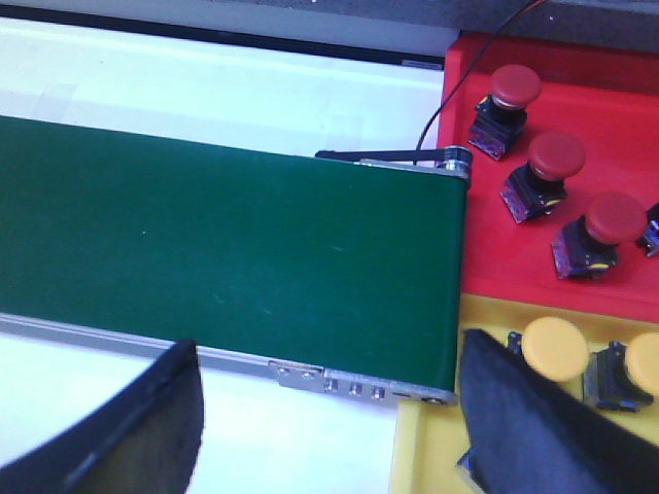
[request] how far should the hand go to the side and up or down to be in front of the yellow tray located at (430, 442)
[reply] 67 mm right / 183 mm down
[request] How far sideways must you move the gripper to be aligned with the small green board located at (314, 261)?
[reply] 12 mm left
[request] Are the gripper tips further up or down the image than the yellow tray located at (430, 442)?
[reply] Up
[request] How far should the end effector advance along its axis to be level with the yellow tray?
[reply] Roughly 178 mm
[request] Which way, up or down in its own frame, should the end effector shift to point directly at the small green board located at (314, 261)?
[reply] Down
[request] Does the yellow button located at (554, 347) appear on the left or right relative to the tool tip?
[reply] Right
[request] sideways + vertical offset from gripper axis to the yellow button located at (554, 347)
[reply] 129 mm right / 95 mm down
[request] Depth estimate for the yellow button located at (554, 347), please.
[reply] Roughly 298 mm
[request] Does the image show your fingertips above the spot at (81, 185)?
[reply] No
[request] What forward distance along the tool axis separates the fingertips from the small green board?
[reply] Roughly 207 mm
